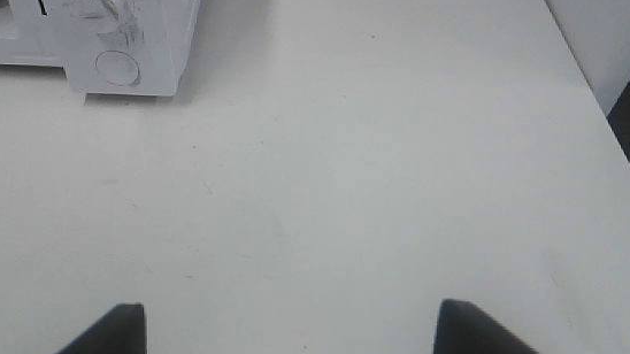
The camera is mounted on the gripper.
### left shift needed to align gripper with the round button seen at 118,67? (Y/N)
Y

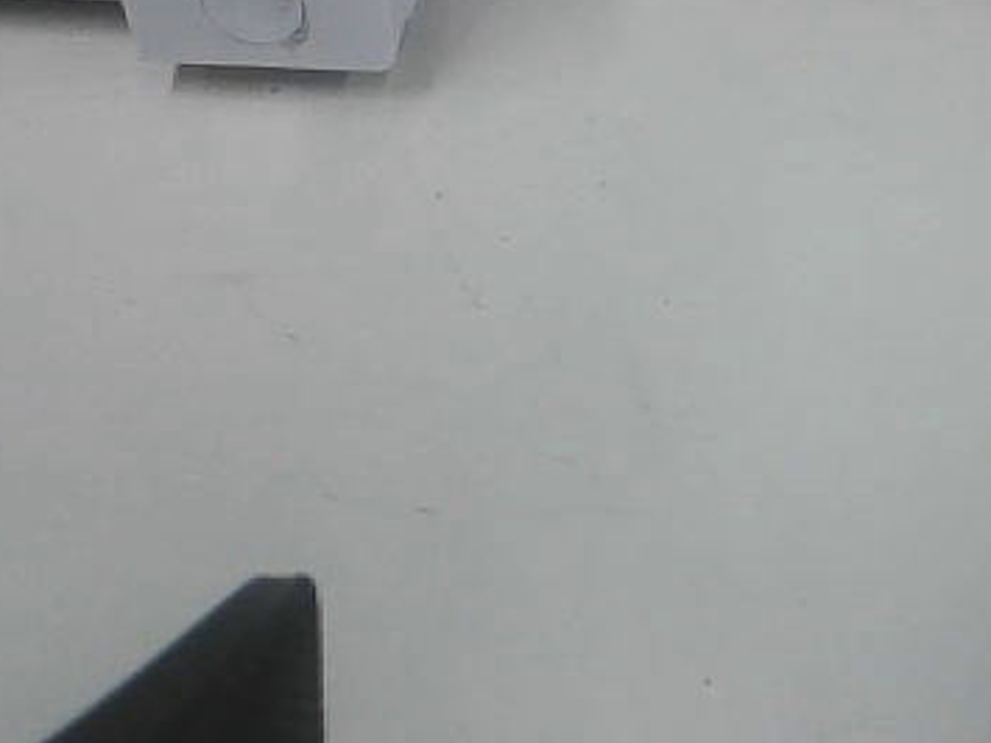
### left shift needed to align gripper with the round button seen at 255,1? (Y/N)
Y

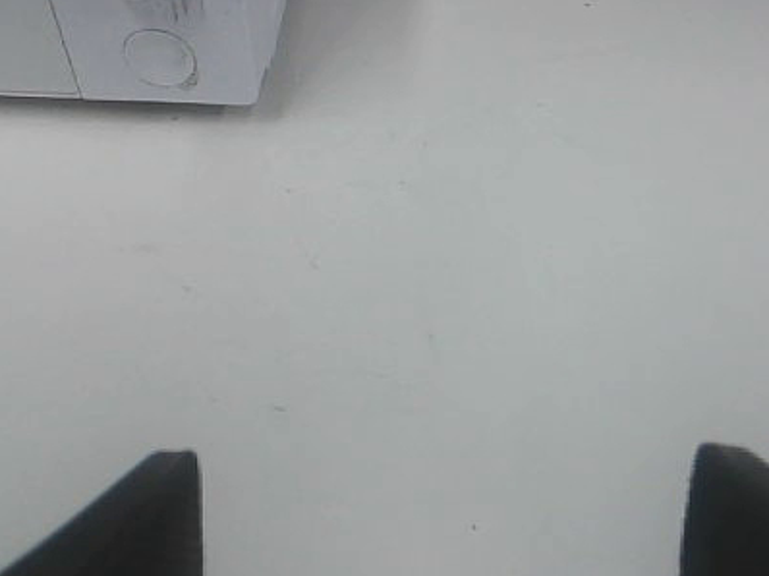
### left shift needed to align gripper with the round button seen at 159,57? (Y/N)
Y

